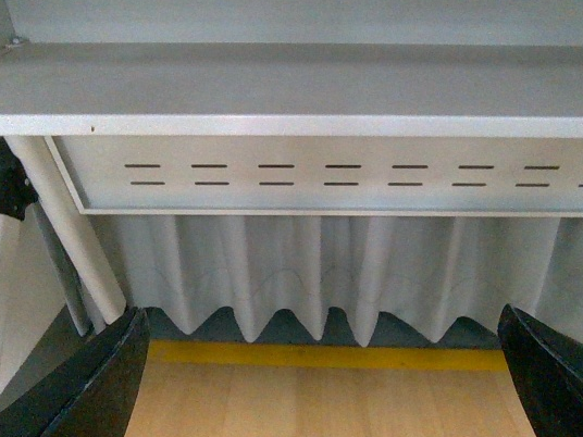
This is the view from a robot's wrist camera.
pixel 90,249 depth (from camera)	24 in.
pixel 417,431 or pixel 59,383 in front	Pixel 59,383.
lens-to-pixel 547,389 distance	3 in.
farther object (pixel 428,328 | pixel 103,372)	Pixel 428,328.
